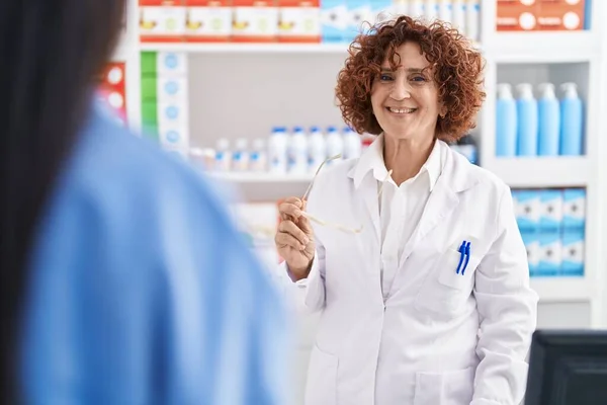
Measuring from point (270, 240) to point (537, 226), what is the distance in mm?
1109

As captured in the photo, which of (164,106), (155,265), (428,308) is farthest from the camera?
(164,106)

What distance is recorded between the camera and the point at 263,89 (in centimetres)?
349

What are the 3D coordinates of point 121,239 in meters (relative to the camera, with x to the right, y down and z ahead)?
(-0.09, 0.02, 0.37)

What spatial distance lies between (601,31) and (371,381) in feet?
6.69

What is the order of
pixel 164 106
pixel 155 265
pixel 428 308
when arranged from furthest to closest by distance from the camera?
pixel 164 106 → pixel 428 308 → pixel 155 265

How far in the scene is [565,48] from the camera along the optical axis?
10.6 feet

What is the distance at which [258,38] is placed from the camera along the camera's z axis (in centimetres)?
313

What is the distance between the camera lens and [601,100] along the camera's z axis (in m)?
3.22

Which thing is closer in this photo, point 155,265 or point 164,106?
point 155,265

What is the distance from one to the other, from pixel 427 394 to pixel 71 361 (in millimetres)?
1558

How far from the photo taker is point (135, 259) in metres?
0.37

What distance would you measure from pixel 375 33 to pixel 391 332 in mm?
763

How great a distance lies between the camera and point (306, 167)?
3.21 metres

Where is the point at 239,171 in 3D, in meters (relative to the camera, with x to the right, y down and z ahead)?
(-0.26, -0.13, 3.22)

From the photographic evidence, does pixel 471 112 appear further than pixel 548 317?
No

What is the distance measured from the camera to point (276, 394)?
42cm

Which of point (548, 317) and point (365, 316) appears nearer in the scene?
point (365, 316)

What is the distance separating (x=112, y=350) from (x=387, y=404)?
5.11ft

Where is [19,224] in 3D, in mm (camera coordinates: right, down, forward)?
(-134, 10, 370)

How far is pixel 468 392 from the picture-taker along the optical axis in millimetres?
1881

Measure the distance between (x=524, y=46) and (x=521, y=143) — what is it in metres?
0.40

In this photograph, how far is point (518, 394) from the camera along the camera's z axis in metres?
1.81
